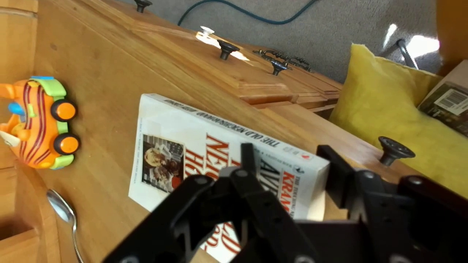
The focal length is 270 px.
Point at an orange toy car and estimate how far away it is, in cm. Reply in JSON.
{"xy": [40, 124], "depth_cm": 33.0}
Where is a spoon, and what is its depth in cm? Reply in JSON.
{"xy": [62, 206], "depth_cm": 38.7}
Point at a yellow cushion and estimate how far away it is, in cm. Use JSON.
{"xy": [384, 98], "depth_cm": 37.9}
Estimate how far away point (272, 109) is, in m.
0.258
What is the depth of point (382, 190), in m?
0.115
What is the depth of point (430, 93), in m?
0.352
